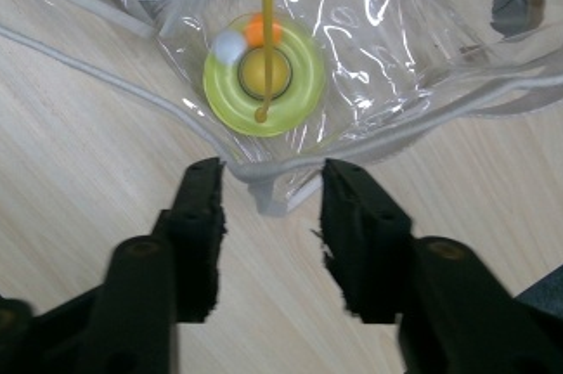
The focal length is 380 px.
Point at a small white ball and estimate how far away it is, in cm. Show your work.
Pixel: (229, 45)
Edge pixels: (216, 58), (239, 35)
Size in pixels = √((239 - 216)² + (58 - 35)²) = 33 px
Physical size ≈ 2.3 cm
Distance = focal length × physical size / size in pixels = 380 × 2.3 / 33 = 26.5 cm
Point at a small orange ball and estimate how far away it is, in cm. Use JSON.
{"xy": [264, 30], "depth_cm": 26.3}
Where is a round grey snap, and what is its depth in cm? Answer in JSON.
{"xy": [520, 4], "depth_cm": 32.0}
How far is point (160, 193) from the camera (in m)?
0.329
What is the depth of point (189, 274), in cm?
7.9
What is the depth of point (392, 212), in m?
0.077
